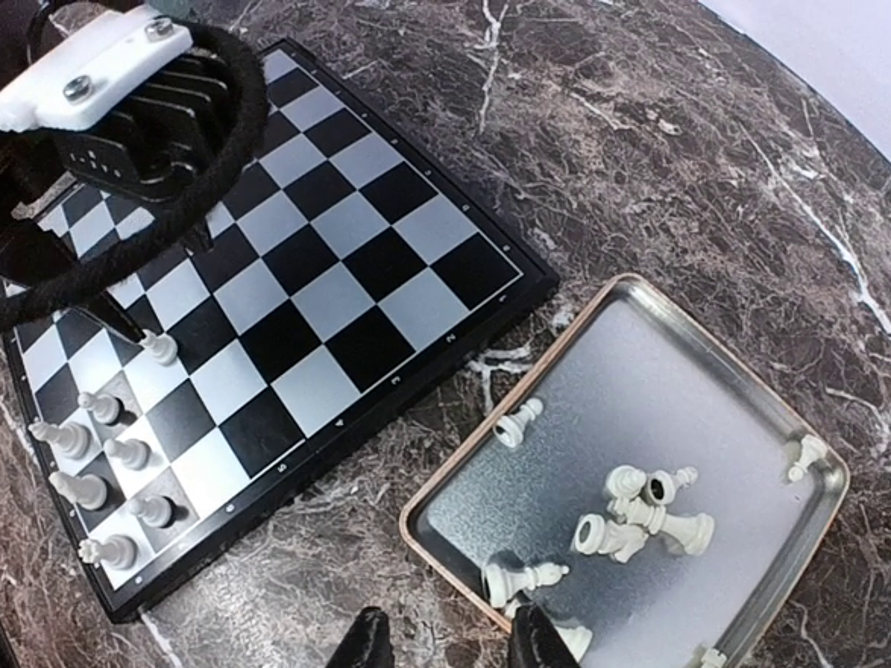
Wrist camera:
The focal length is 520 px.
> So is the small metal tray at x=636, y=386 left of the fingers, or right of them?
Right
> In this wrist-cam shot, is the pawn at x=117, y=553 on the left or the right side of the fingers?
Left
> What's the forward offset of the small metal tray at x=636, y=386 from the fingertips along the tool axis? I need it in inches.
~6.0 inches
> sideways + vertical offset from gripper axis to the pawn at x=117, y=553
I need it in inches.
6.2 inches to the left and 3.1 inches down
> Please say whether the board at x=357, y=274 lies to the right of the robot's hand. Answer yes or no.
No
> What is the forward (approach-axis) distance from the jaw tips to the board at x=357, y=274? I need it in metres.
~0.183 metres
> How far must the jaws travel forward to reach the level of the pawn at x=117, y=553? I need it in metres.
~0.080 metres
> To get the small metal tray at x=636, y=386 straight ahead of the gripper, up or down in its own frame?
Down
